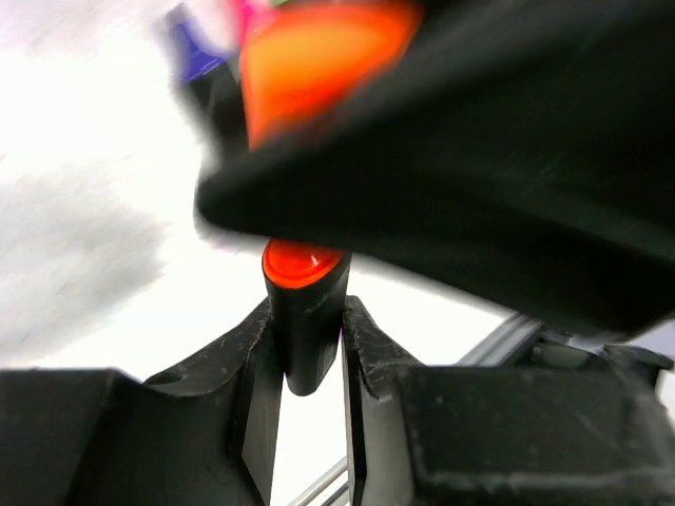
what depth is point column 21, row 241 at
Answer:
15.9 centimeters.
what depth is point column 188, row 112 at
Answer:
19.4 centimeters.
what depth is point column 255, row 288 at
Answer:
23.4 centimeters.
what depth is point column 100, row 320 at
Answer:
18.2 centimeters.
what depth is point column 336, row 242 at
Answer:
7.1 centimeters.
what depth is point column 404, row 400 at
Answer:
4.0 centimeters.
